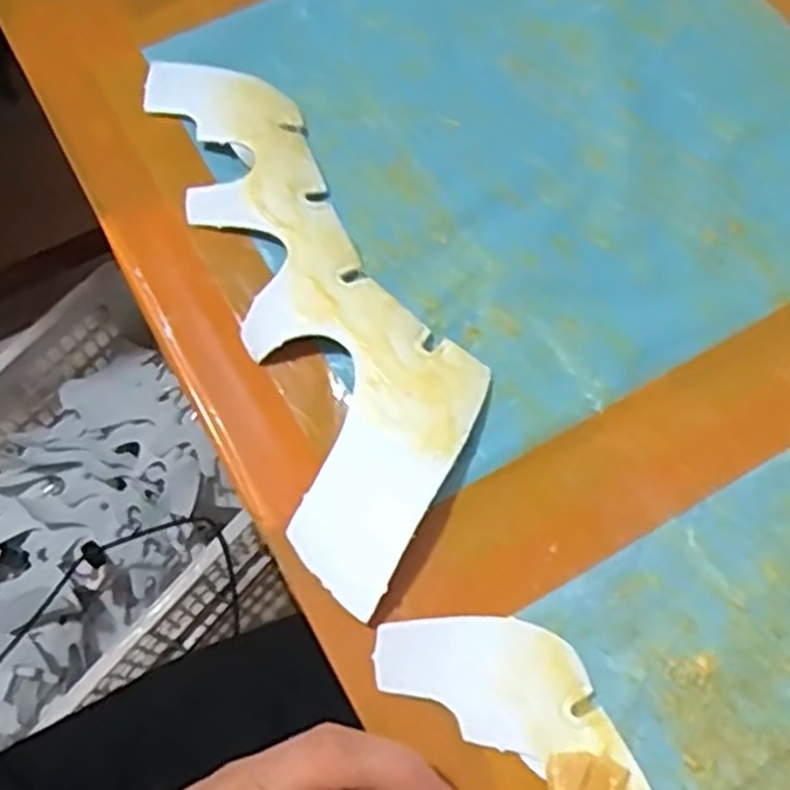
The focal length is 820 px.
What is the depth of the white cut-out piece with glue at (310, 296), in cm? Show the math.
Edges: (179, 63), (367, 621)
Physical size ≈ 21.1 cm
Size in the image = sqrt((367 - 179)^2 + (621 - 63)^2) = 589 px
Depth = focal length * physical size / size in the image = 820 * 21.1 / 589 = 29.4 cm
